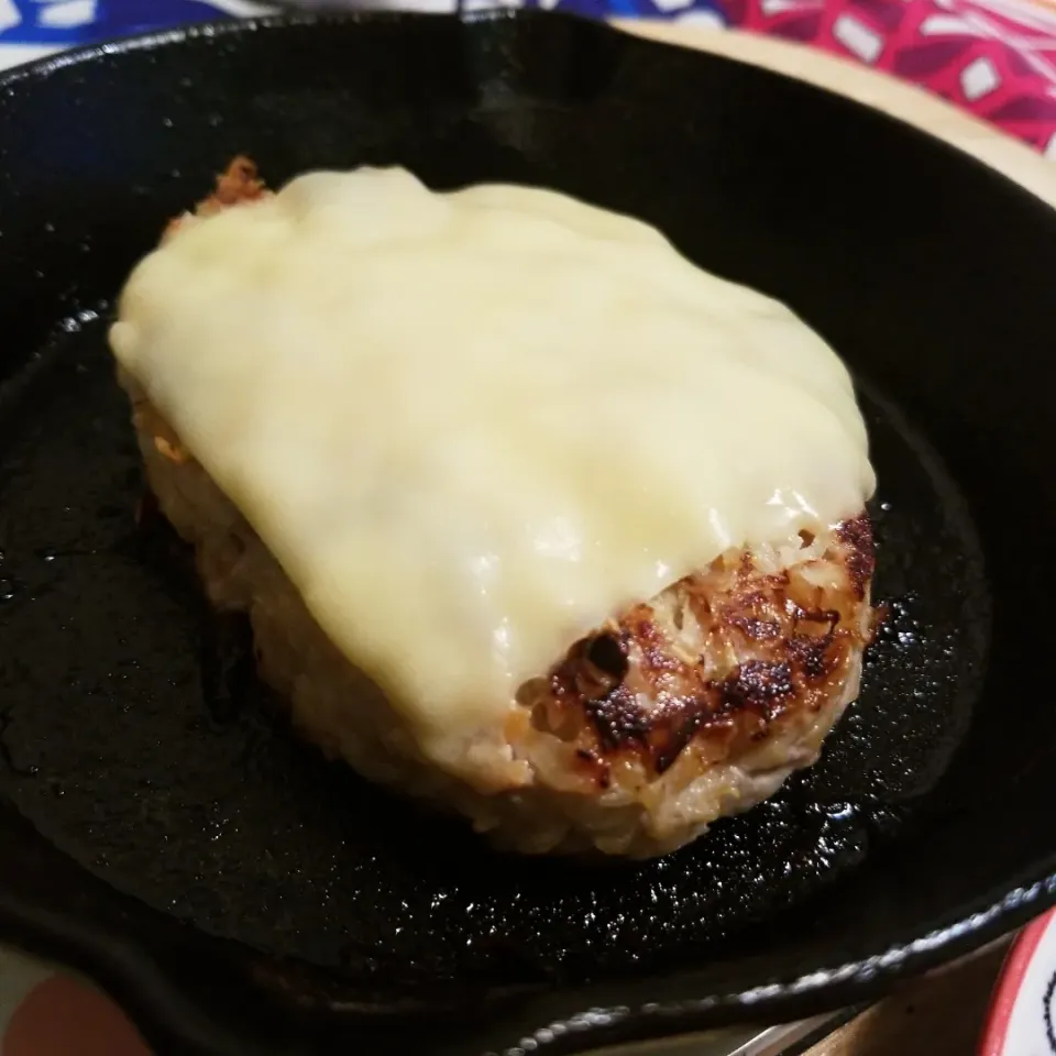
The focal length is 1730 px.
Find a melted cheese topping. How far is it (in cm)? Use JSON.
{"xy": [480, 417], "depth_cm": 25.2}
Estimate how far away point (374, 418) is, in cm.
25.3
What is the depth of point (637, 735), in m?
0.239
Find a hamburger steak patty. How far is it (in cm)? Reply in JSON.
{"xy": [600, 703], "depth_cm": 23.9}
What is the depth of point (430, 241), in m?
0.288
